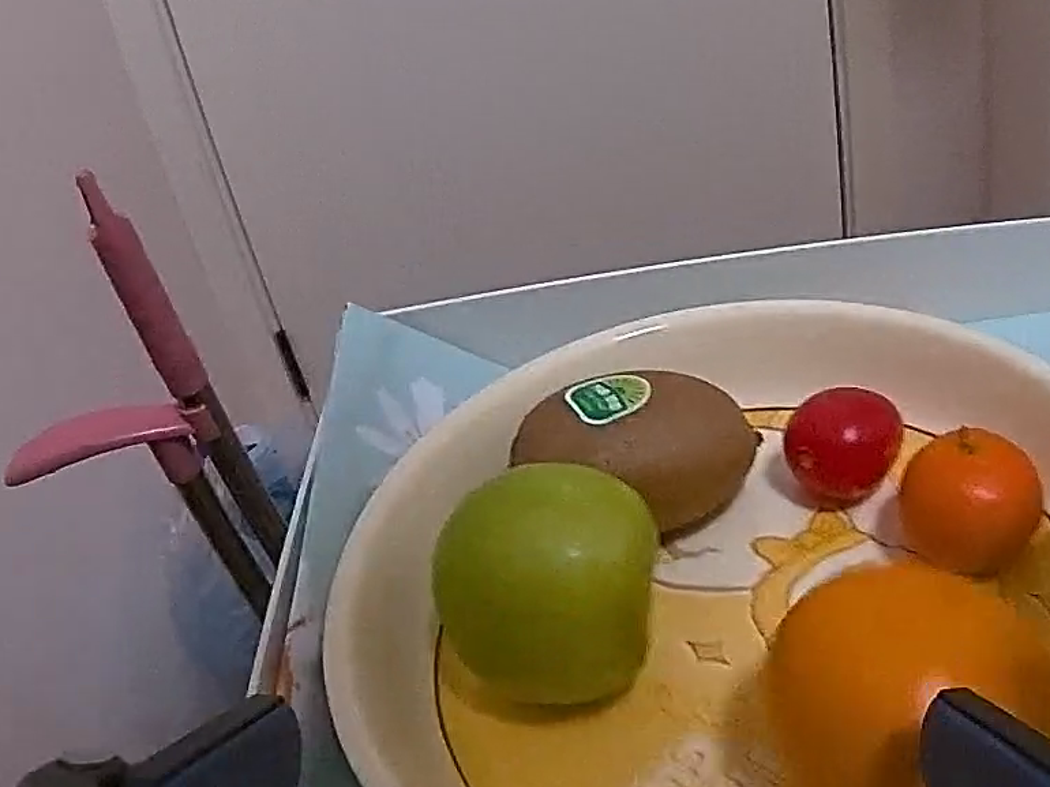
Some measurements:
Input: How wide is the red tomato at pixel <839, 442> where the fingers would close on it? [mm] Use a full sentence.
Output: For the red tomato at pixel <839, 442>, the width is 33 mm.
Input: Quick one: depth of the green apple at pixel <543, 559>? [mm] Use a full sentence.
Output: The image puts the green apple at pixel <543, 559> at a depth of 209 mm.
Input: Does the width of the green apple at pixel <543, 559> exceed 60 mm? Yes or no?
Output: no
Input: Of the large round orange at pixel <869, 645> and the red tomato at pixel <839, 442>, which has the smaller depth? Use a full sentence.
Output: Looking at the large round orange at pixel <869, 645> and the red tomato at pixel <839, 442>, what sits nearer the lens is the large round orange.
